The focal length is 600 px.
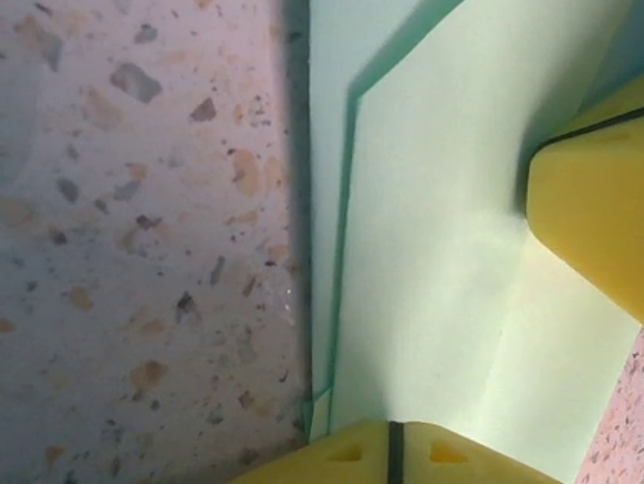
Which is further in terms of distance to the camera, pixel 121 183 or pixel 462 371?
pixel 462 371

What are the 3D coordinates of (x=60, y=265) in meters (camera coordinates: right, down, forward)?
(-0.026, 0.002, 0.063)

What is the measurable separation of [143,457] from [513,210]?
6.6 cm

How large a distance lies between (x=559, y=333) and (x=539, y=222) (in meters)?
0.032

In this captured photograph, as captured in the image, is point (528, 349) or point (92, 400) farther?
point (528, 349)

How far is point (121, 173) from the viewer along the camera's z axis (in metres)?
0.065

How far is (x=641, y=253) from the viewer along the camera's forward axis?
7.9 cm

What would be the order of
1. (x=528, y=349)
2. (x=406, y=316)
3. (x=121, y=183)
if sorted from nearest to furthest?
(x=121, y=183) → (x=406, y=316) → (x=528, y=349)

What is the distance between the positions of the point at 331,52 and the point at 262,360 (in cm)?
4.0

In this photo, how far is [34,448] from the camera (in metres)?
0.066

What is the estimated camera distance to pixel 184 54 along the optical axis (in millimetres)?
65

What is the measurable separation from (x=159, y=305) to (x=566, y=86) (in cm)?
7.5

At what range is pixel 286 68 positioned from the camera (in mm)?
72

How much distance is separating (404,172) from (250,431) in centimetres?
4.1

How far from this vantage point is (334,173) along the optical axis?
0.256ft

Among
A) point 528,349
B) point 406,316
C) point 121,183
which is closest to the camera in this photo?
point 121,183

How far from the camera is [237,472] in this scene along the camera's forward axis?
8.1cm

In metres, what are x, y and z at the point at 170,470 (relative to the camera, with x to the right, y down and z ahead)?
(-0.018, 0.028, 0.075)

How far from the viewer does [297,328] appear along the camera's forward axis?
8.1 centimetres

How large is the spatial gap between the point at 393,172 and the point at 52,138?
0.138 ft

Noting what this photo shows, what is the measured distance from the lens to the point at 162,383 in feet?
0.237

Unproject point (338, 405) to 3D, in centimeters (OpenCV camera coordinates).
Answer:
(0.3, 2.4, 8.7)
